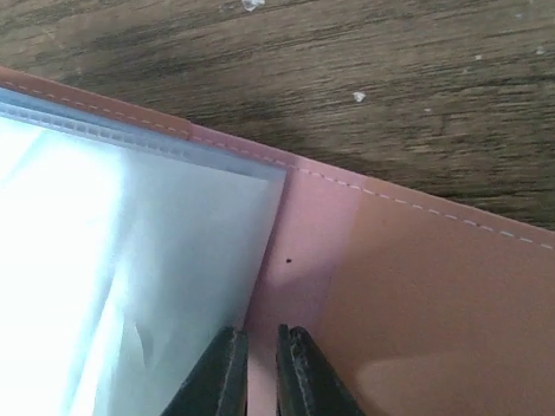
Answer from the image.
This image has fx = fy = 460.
### What depth does the camera see the spot at pixel (310,93) at? Tell me briefly.
The range from the camera to the spot at pixel (310,93) is 100 millimetres.

### What depth does the camera see the spot at pixel (399,365) at? Tell me briefly.
The range from the camera to the spot at pixel (399,365) is 92 millimetres.

### What depth does the camera see the spot at pixel (398,381) at? Tell me briefly.
The range from the camera to the spot at pixel (398,381) is 92 millimetres.

### What depth does the camera see the spot at pixel (42,143) at? Tell me briefly.
The range from the camera to the spot at pixel (42,143) is 78 millimetres.

### What depth does the camera see the spot at pixel (352,51) at? Tell me briefly.
The range from the camera to the spot at pixel (352,51) is 96 millimetres.

### What depth does the camera see the spot at pixel (400,366) at? Tell me briefly.
The range from the camera to the spot at pixel (400,366) is 92 millimetres.

### distance camera the spot at pixel (381,201)
Tell me briefly.
Looking through the camera, the spot at pixel (381,201) is about 94 millimetres away.

